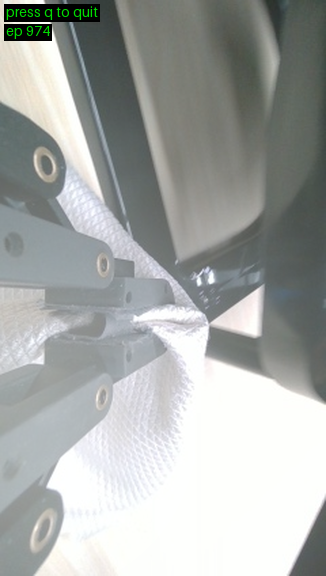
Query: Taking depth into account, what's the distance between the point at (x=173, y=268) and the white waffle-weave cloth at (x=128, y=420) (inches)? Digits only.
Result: 4.2
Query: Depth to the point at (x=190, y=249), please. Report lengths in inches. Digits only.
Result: 7.7
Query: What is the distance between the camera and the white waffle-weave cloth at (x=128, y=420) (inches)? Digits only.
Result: 3.9
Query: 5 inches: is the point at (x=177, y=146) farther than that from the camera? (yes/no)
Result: Yes.
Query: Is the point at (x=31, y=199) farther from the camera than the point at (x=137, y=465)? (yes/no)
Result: No.
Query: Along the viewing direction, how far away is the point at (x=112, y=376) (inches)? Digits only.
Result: 3.0
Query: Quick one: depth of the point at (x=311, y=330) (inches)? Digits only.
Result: 3.2
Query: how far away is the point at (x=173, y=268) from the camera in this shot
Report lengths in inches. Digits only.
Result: 7.3
